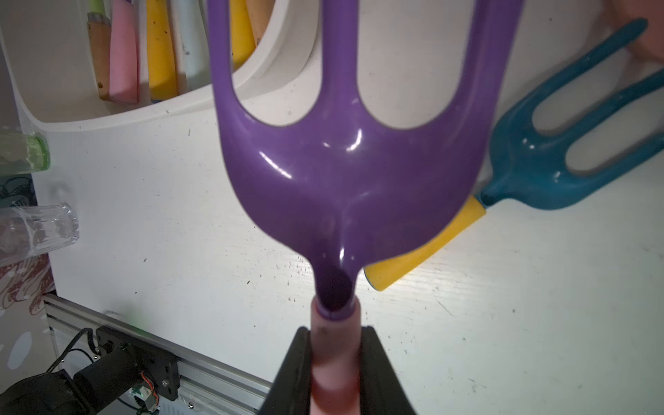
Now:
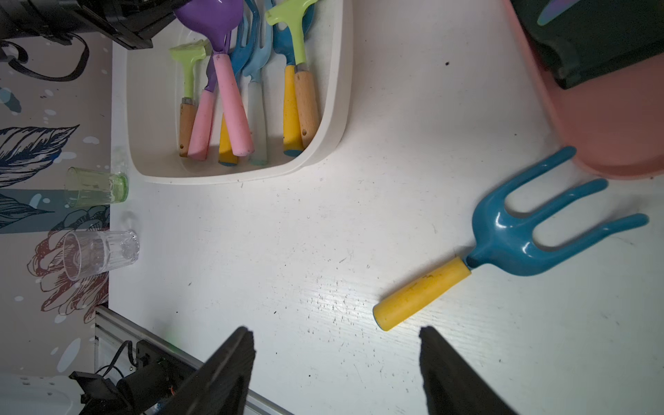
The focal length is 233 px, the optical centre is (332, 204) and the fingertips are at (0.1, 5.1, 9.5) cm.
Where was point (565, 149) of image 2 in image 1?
[620, 32]
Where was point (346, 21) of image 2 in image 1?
out of view
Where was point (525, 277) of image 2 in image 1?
[552, 211]
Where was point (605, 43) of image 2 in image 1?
out of view
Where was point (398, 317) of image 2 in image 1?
[394, 274]
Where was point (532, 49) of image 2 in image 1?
out of view
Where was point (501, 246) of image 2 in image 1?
[523, 177]
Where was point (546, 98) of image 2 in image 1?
out of view
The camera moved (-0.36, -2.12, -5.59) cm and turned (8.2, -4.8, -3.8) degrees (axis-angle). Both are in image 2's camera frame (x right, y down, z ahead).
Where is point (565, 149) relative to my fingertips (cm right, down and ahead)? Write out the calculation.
Match in image 1: (620, 32)
Lens distortion: small
Without the rotation = (620, 32) rotated by (-8.2, 4.8, 3.8) degrees = (655, 83)
Shift in x = 655 - 565 = 90 px
Pixels from centre = 655 - 332 = 323 px
Depth = (focal length × move right - pixels from centre × move ahead) / shift = (233 × (-0.36) - 323 × (-5.59)) / 90 = (-83.88 - (-1805.57)) / 90 = 1721.69 / 90 = 19.1 cm
Right of the camera ≈ 19.2 cm
Down from the camera ≈ -4.3 cm
From the fingertips = (right, down, depth) - fingertips = (19.2, -4.3, 19.1) - (0.1, 5.1, 9.5) = (19.1, -9.4, 9.6) cm
Between the fingers? no
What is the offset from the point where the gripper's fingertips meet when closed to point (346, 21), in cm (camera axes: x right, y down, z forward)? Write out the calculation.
Match in image 1: out of view, so can't triangulate
Depth ≈ 19.8 cm
Right of the camera ≈ 1.1 cm
Down from the camera ≈ -14.5 cm
From the fingertips = (right, down, depth) - fingertips = (1.1, -14.5, 19.8) - (0.1, 5.1, 9.5) = (1.0, -19.6, 10.3) cm
Between the fingers? no
